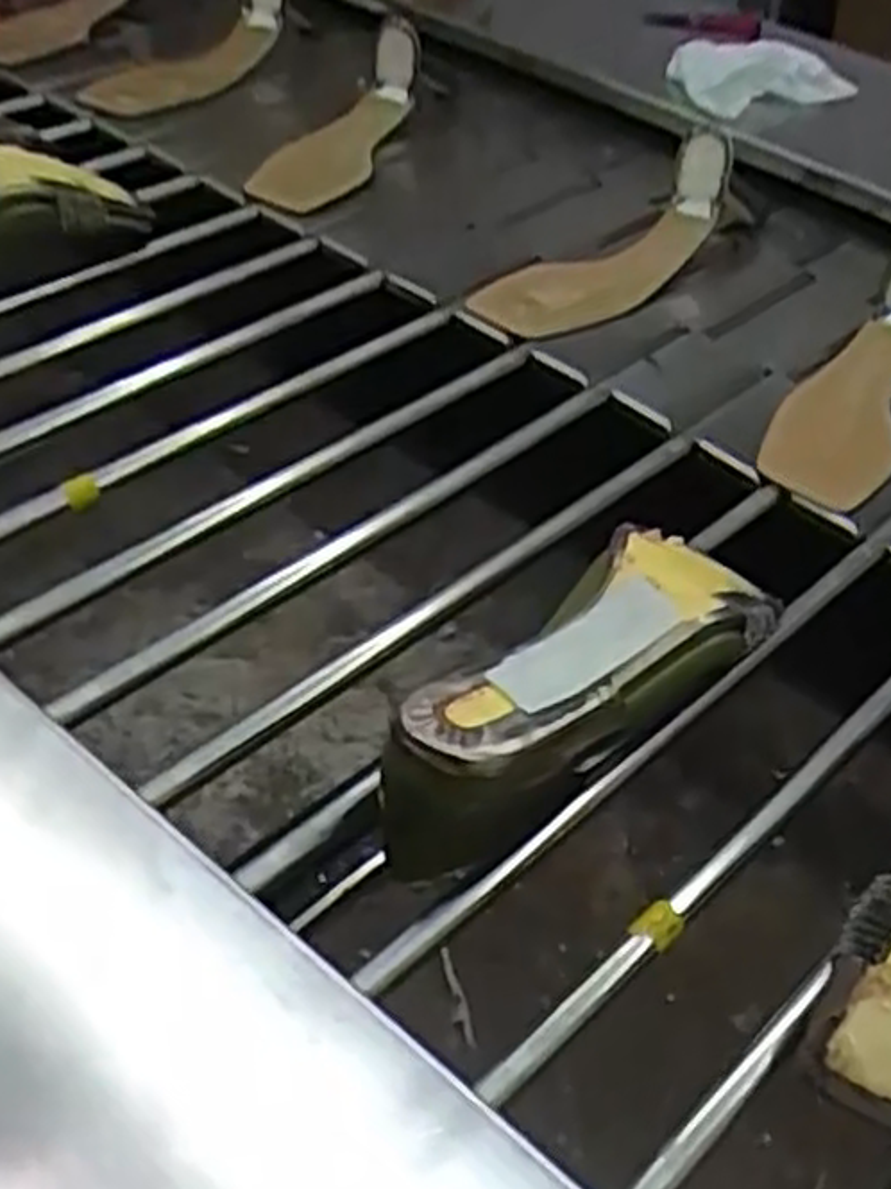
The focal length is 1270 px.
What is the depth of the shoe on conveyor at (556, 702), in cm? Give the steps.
Opposite edges: (392, 874), (749, 579)
Actual size ~ 20.4 cm
Size in the image = sqrt((749 - 392)**2 + (874 - 579)**2) = 463 px
Depth = focal length * actual size / size in the image = 1270 * 20.4 / 463 = 56.0 cm
